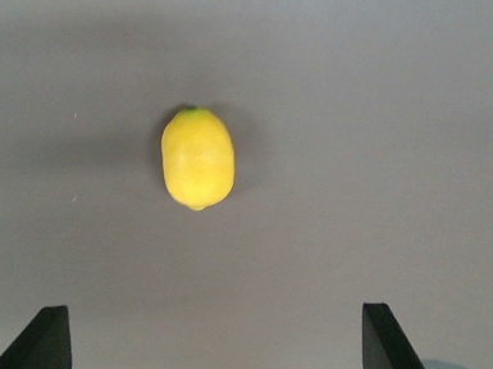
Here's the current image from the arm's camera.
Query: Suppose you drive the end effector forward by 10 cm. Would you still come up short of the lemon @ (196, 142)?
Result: Yes.
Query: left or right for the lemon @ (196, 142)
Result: Left.
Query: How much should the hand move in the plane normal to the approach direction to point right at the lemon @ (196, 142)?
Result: Left: 2.9 cm and up: 2.4 cm.
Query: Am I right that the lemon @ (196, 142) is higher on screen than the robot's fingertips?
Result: Yes.
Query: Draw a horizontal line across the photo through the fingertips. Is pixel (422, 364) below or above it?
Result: Below.
